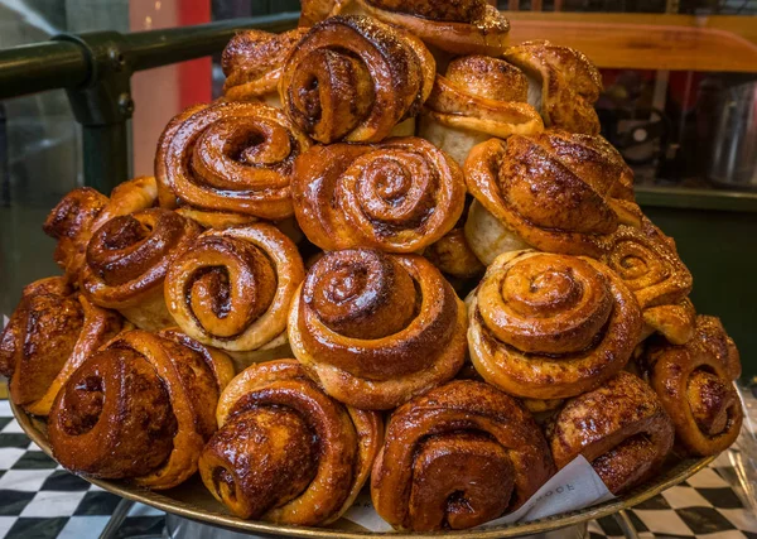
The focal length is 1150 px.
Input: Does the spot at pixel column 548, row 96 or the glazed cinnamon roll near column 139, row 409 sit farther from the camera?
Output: The spot at pixel column 548, row 96.
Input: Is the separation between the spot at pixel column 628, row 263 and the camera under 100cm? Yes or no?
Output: Yes.
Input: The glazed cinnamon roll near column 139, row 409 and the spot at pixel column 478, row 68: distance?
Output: ~28.0cm.
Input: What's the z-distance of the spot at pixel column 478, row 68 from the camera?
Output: ~68.3cm.
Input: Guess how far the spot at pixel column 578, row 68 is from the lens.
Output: ~73.0cm.
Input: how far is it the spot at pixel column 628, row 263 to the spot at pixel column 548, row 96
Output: ~12.1cm.
